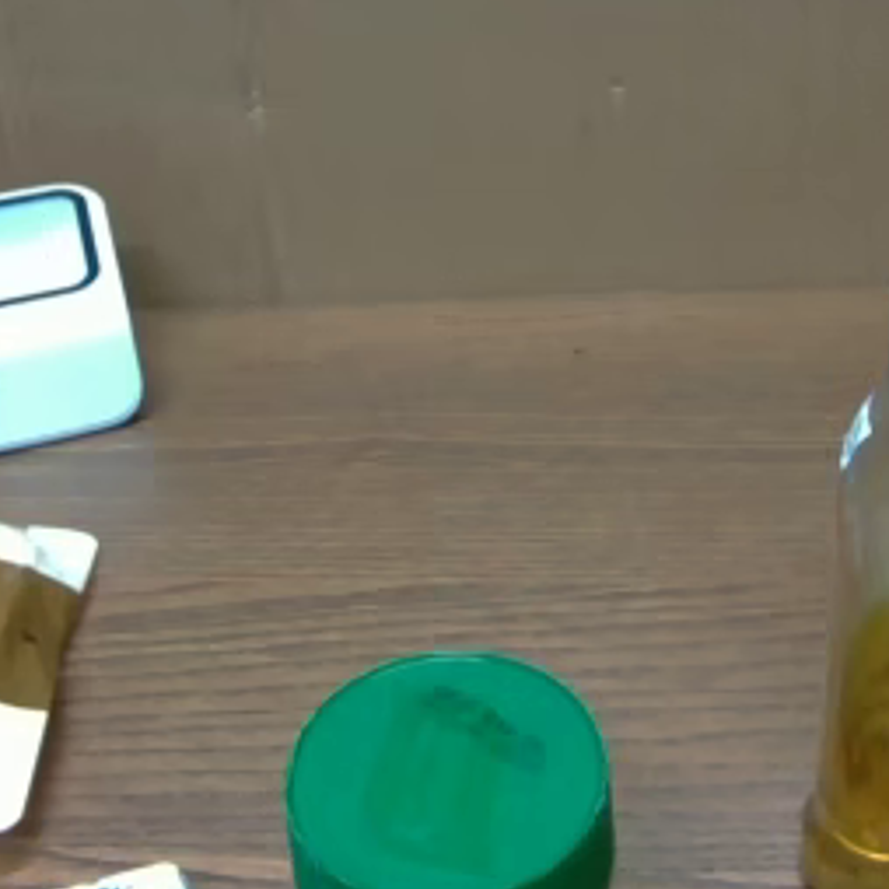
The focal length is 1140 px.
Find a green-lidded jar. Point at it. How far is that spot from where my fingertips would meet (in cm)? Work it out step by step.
Where the fingertips would meet: at (421, 741), depth ≈ 9.5 cm
Green-lidded jar: at (446, 778), depth ≈ 22.4 cm
Ahead = object depth - fingertip depth = 22.4 - 9.5 = 12.9 cm
Right of the fingertips ≈ 0.5 cm
Down from the fingertips ≈ 5.5 cm
Total distance = √(ahead² + right² + down²) = √(12.9² + 0.5² + 5.5²) = 14.0 cm
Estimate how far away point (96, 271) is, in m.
0.54
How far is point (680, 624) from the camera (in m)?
0.38
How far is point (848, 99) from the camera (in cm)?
56.3
